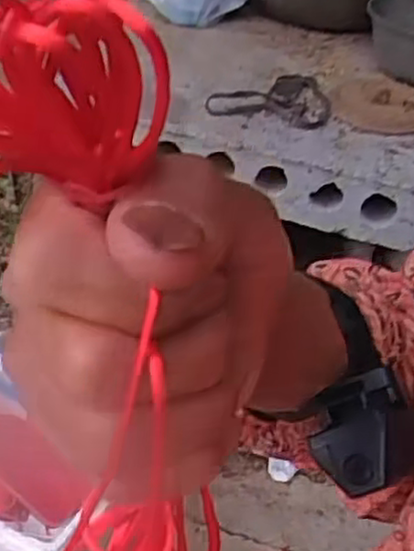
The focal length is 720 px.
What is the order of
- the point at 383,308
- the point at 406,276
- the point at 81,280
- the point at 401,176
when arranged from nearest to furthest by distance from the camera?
the point at 81,280, the point at 383,308, the point at 406,276, the point at 401,176

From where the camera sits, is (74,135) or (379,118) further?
(379,118)

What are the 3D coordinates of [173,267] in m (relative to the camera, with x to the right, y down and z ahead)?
(-0.007, -0.001, 0.142)

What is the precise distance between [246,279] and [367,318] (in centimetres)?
15.5

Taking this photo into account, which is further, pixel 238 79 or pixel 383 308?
pixel 238 79

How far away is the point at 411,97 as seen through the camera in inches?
37.66

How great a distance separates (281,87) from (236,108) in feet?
0.251

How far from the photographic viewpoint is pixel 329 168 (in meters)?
0.827

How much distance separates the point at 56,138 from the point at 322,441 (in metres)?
0.182

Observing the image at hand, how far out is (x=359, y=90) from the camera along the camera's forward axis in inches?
38.01

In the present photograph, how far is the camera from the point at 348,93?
953 millimetres

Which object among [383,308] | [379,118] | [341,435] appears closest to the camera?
[341,435]

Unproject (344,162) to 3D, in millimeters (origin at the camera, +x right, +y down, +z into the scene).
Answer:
(151, -122, 826)

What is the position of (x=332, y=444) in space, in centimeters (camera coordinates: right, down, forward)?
(4.9, 6.7, 28.2)

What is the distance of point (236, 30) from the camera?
3.604 feet

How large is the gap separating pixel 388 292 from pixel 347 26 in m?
0.837

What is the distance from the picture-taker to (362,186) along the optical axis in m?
0.816

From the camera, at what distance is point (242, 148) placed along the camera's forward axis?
83.1 centimetres

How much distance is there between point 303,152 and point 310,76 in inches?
7.57

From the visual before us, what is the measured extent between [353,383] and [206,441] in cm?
14.0

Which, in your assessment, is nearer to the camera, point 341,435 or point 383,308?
point 341,435

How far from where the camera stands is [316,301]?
299 millimetres

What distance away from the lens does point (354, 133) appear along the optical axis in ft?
2.888
